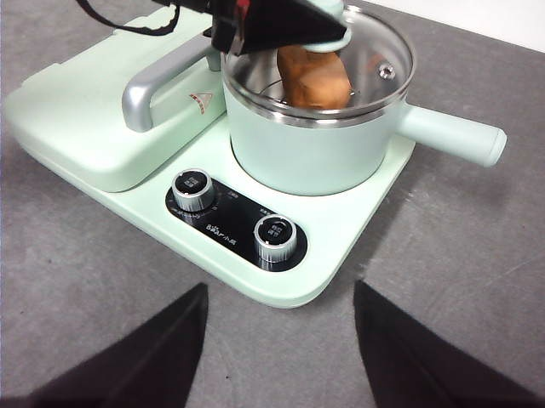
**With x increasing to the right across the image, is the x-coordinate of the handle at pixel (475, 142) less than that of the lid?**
no

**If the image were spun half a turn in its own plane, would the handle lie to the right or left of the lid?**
left

